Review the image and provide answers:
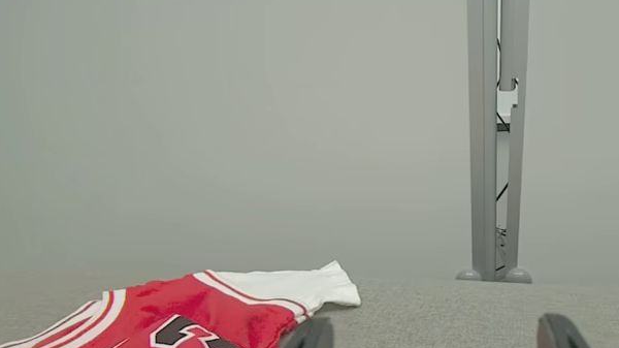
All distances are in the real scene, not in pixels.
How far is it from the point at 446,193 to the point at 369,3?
25.2cm

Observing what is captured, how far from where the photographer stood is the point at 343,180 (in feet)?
2.439

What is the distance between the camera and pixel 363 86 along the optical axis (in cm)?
69.8

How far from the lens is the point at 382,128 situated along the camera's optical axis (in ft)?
2.307

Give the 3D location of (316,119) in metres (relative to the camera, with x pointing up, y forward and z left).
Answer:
(0.071, 0.735, -0.011)

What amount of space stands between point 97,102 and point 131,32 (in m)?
0.123

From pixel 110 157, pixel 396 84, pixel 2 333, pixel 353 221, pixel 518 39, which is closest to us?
pixel 2 333

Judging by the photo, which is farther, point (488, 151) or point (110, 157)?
point (110, 157)

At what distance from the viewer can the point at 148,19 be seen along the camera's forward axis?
78.9 centimetres

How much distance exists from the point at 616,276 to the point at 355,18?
48.8 cm

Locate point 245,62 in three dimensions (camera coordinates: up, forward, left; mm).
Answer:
(141, 752, 79)

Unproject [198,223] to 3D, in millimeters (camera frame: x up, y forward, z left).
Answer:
(-81, 854, 170)

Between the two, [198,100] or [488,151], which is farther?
[198,100]

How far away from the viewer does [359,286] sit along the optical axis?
43.9 centimetres

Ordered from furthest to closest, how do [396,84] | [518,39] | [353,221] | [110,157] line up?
[110,157] → [353,221] → [396,84] → [518,39]

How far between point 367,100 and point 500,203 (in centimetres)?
22.7

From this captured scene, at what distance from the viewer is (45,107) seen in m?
0.893

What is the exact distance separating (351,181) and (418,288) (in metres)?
0.333

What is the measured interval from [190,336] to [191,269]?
23.95 inches

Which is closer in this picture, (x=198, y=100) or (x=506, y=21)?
(x=506, y=21)

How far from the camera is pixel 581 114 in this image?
60.5cm

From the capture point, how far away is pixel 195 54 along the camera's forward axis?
777 millimetres

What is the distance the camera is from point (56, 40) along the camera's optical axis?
33.51 inches
